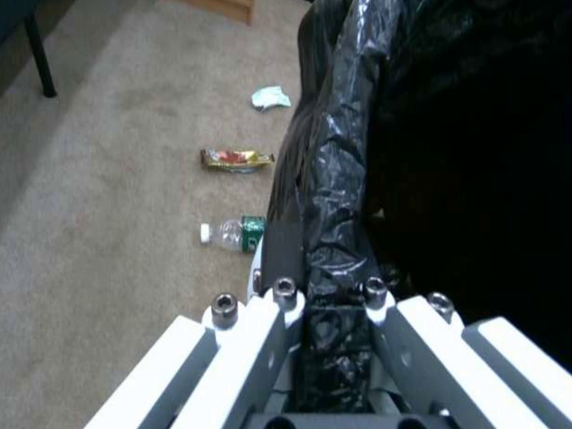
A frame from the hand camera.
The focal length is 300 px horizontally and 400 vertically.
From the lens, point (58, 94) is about 30.5 inches away.
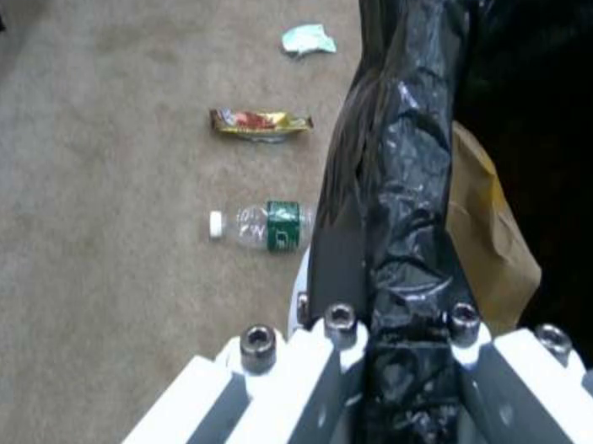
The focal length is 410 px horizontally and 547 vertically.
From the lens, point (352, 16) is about 44.8 inches away.
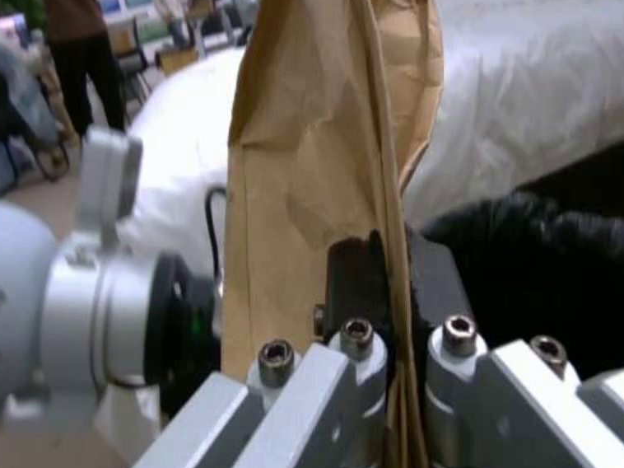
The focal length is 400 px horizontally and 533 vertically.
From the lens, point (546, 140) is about 31.2 inches away.
